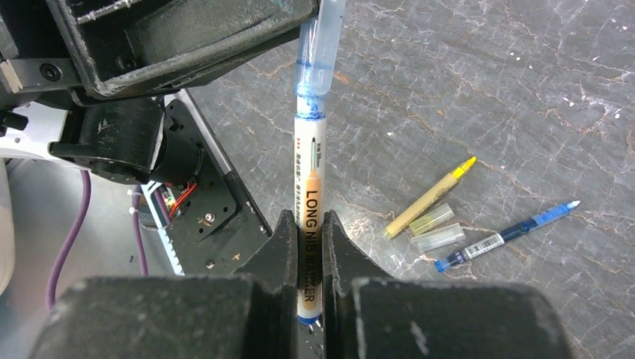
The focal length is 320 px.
**Tell me how far into the scene the slim blue pen at (510, 233) sits, measured from the camera. No need to be exact.**
around 10 in

**distance camera the point at (120, 119)
No need to be exact.**
around 11 in

**distance from camera to the yellow pen at (430, 197)? No need to be exact.**
around 11 in

**checking depth order, the white marker at (308, 179) or the point at (521, 274) nearer the camera?**
the white marker at (308, 179)

**whats closer to the camera the translucent bluish cap at (319, 51) or the point at (573, 298)**
the translucent bluish cap at (319, 51)

